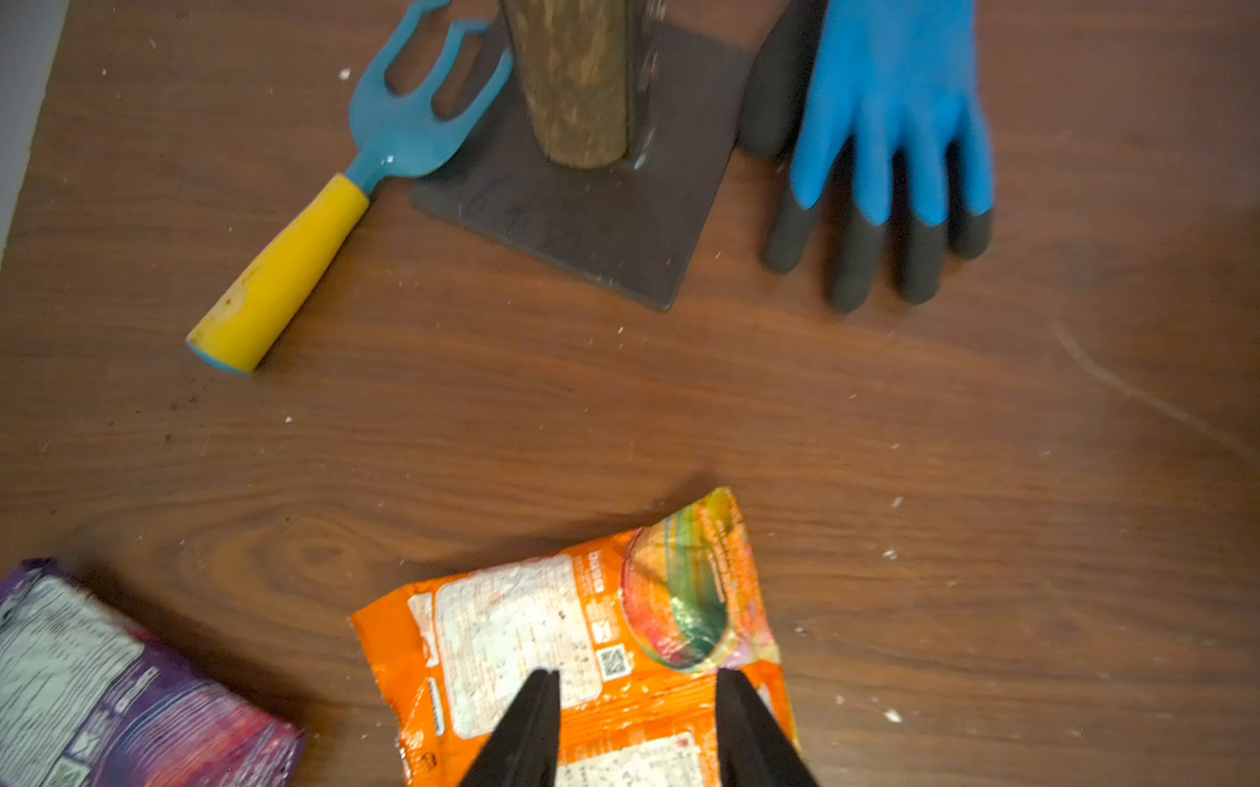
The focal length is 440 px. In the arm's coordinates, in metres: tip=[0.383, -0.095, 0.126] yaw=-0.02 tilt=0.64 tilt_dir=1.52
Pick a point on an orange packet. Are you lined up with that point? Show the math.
Orange packet: pixel (640, 610)
Spot straight below the gripper: (625, 596)
Error right in the picture ~ 0.006 m
Error up in the picture ~ -0.006 m
Picture right, in the arm's axes = (cos(yaw), sin(yaw)) = (cos(-0.02), sin(-0.02)) = (1.000, -0.020)
Picture up, in the arm's axes = (-sin(yaw), cos(yaw)) = (0.020, 1.000)
Move = error right * picture right + error up * picture up = 0.006 * (1.000, -0.020) + (-0.006) * (0.020, 1.000) = (0.006, -0.006) m
Target = tip + move = (0.383, -0.095) + (0.006, -0.006) = (0.389, -0.101) m
Length of the move = sqrt(0.006**2 + (-0.006)**2) = 0.008 m
Lined up (within 0.02 m)? 0.008 < 0.02, so yes
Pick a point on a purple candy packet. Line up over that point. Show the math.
Purple candy packet: pixel (111, 714)
Spot straight below the gripper: (625, 596)
Error right in the picture ~ -0.211 m
Error up in the picture ~ -0.043 m
Picture right, in the arm's axes = (cos(yaw), sin(yaw)) = (cos(-0.02), sin(-0.02)) = (1.000, -0.020)
Picture up, in the arm's axes = (-sin(yaw), cos(yaw)) = (0.020, 1.000)
Move = error right * picture right + error up * picture up = -0.211 * (1.000, -0.020) + (-0.043) * (0.020, 1.000) = (-0.212, -0.039) m
Target = tip + move = (0.383, -0.095) + (-0.212, -0.039) = (0.171, -0.134) m
Length of the move = sqrt((-0.212)**2 + (-0.039)**2) = 0.216 m
Lined up before moving (within 0.02 m)? 0.216 >= 0.02, so no
